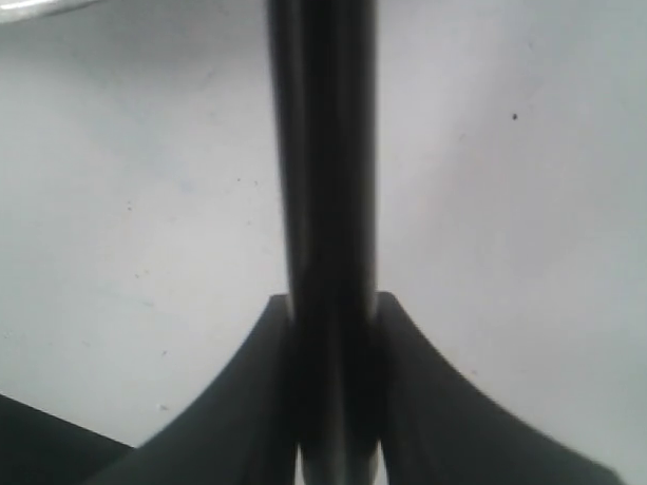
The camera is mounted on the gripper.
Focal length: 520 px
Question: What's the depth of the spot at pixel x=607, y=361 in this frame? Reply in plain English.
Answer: I'd estimate 16.2 cm.

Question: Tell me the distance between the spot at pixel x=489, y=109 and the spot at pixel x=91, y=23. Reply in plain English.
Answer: Close to 9.9 cm.

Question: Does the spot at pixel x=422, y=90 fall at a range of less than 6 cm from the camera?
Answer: No.

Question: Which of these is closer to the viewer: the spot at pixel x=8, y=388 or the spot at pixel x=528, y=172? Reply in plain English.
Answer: The spot at pixel x=528, y=172 sits closer.

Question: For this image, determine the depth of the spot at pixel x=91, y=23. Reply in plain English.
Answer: Roughly 12.6 cm.

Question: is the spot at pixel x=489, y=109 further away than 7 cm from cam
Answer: Yes.

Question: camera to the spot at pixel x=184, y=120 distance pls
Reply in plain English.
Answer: I'd say 13.7 cm.

